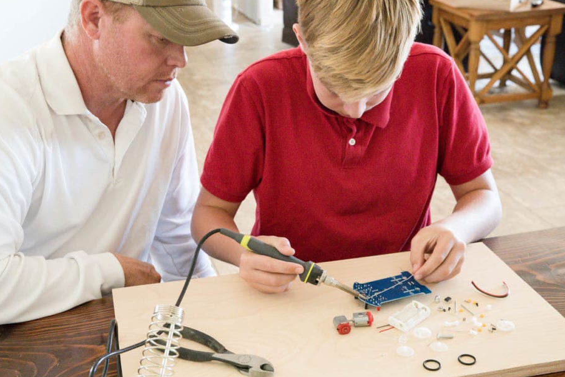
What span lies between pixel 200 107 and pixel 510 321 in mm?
3631

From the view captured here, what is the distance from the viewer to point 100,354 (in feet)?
3.46

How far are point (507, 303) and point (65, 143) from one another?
90 cm

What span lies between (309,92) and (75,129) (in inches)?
19.4

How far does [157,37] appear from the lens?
4.41 ft

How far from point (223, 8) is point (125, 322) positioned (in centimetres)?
557

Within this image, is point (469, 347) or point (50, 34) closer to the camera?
point (469, 347)

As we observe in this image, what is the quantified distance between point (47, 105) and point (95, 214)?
10.4 inches

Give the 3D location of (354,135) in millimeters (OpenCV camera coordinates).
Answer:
(153, -112, 1469)

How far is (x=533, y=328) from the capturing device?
3.60 ft

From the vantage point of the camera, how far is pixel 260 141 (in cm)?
148

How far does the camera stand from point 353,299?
3.83 feet

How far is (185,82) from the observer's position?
16.6ft

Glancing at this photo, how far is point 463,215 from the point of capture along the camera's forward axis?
56.8 inches

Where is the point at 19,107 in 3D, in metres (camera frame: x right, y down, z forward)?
(-0.51, -0.16, 1.32)

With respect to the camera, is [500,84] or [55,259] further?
[500,84]

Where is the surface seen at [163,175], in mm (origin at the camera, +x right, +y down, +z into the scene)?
(-275, -30, 1598)

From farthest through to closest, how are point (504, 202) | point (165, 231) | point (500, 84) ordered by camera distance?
point (500, 84) → point (504, 202) → point (165, 231)

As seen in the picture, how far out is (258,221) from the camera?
1622 millimetres

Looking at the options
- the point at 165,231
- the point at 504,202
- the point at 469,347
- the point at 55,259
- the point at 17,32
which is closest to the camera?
the point at 469,347

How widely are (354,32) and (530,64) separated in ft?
12.2

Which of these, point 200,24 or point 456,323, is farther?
point 200,24

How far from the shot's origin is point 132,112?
4.91ft
